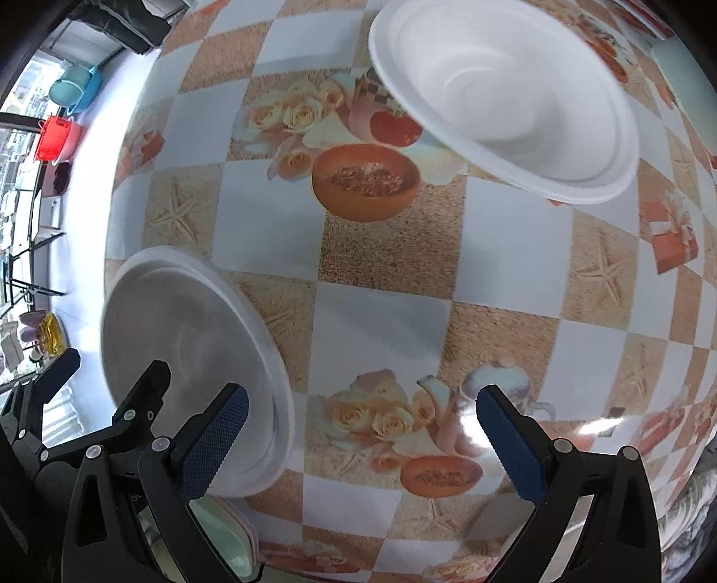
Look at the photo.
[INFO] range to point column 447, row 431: 136 mm
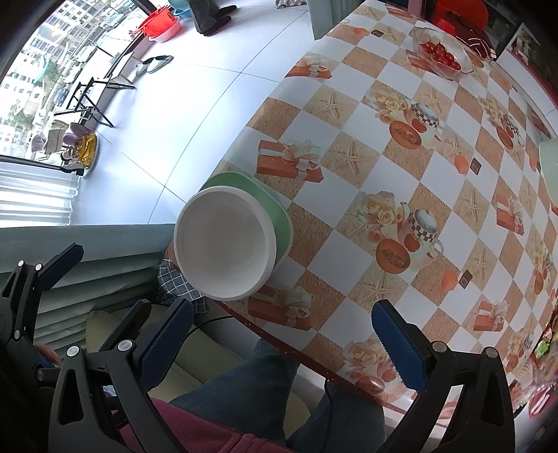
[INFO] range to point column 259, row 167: 246 mm
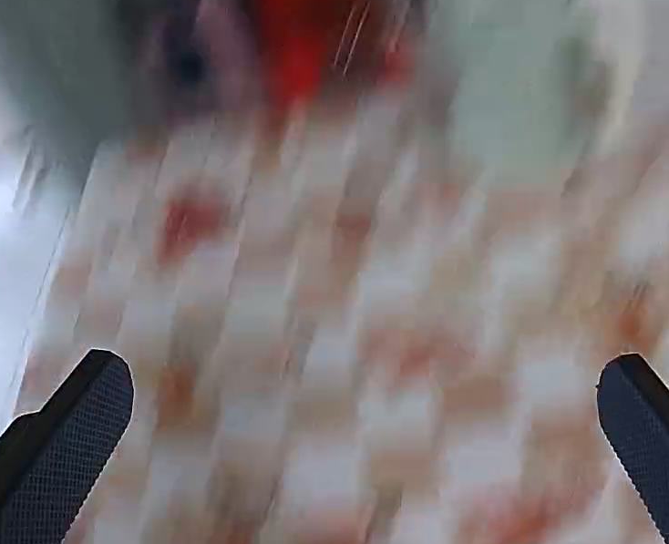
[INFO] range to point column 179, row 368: 512 mm
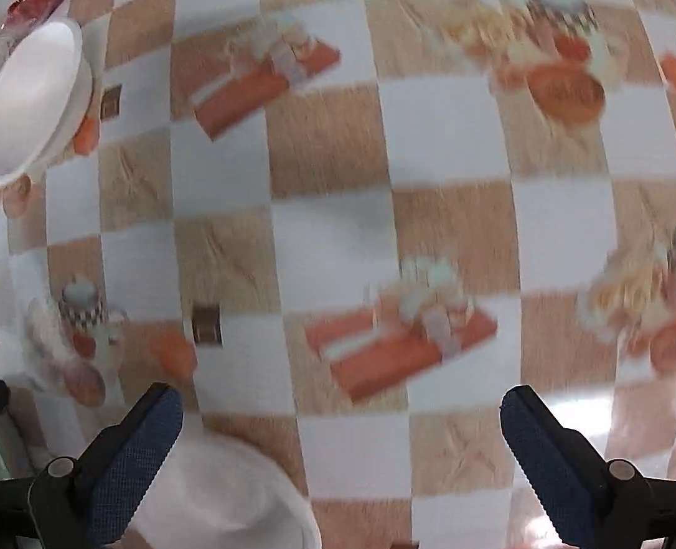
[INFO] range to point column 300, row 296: 205 mm
